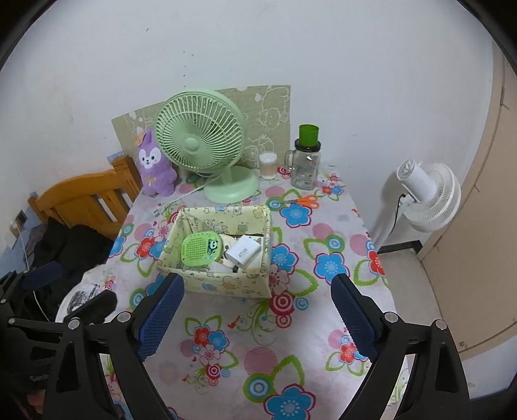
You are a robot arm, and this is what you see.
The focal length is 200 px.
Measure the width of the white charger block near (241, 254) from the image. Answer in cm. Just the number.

6.3

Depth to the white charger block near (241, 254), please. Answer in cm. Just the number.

38.0

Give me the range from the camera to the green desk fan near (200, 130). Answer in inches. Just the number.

14.1

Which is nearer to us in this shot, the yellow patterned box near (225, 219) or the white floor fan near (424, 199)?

yellow patterned box

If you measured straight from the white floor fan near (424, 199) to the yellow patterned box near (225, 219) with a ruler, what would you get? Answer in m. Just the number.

0.707

